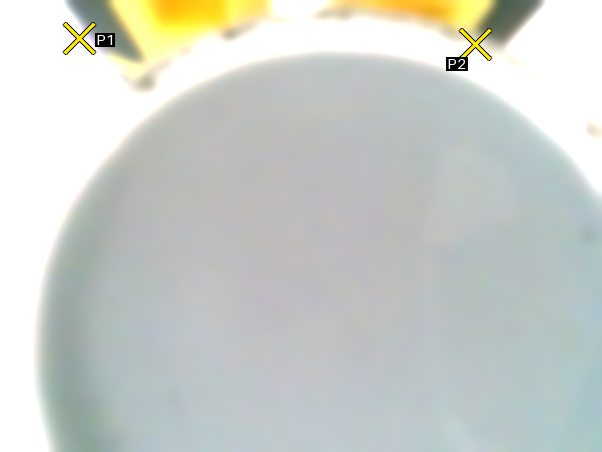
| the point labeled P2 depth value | 4.8 cm. |
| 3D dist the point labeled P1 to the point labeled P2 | 63.2 cm. |
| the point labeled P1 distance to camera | 53.1 cm. |
